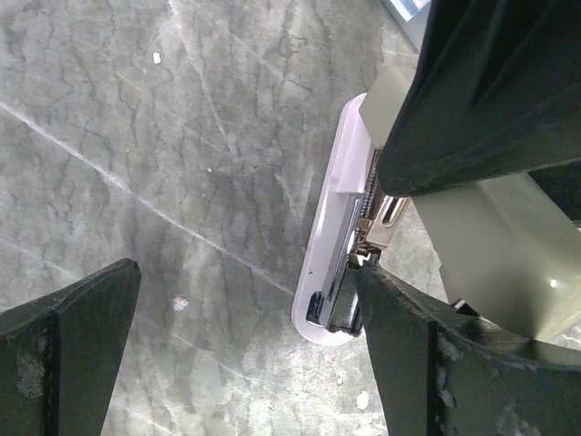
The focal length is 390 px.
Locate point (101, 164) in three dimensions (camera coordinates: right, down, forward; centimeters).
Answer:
(-7.4, -2.1, 14.7)

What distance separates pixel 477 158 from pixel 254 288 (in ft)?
0.367

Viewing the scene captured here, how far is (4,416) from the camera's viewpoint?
0.225 feet

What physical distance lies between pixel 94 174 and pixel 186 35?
6.6cm

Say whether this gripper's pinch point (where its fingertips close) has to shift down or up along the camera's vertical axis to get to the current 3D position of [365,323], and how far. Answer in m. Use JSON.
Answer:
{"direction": "down", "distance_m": 0.018}

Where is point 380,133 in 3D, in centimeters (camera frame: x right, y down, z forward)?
(3.1, -2.9, 13.8)

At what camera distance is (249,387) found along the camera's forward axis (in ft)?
0.546

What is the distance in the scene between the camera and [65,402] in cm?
9.0

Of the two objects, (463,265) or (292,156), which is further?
(292,156)

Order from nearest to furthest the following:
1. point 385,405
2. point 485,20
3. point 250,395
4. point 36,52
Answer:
point 485,20 → point 385,405 → point 36,52 → point 250,395

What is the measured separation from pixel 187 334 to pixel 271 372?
40 mm

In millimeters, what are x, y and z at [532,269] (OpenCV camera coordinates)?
(49, 10, 82)

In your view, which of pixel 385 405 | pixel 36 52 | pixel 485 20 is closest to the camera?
pixel 485 20

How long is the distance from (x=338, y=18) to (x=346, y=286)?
0.373ft

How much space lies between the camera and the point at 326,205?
166 mm

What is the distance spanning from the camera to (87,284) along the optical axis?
10.7cm

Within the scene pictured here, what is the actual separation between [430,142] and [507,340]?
43 millimetres

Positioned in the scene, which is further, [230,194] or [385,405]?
[230,194]

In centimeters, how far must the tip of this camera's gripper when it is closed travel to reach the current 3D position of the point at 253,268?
1.7

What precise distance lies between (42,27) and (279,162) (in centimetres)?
10.4

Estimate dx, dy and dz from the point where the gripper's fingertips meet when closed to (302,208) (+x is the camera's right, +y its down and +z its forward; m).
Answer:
(0.022, -0.022, 0.021)

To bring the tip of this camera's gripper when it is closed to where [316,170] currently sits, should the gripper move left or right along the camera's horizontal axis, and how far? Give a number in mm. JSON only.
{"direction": "right", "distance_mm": 28}

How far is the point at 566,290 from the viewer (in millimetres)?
81

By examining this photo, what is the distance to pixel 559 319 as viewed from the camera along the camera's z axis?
0.083 m

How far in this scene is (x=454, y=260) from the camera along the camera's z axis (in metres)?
0.094

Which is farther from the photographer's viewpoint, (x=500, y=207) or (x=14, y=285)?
(x=14, y=285)

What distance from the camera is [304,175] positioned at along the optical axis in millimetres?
169
